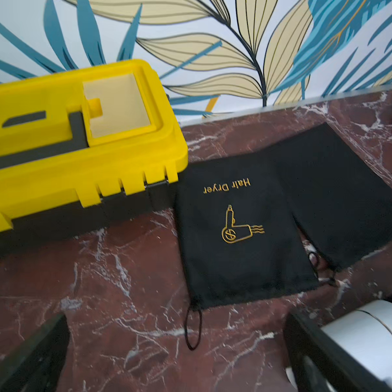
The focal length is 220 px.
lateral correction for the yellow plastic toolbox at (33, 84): Left.
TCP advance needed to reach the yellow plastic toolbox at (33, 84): 25.0 cm.
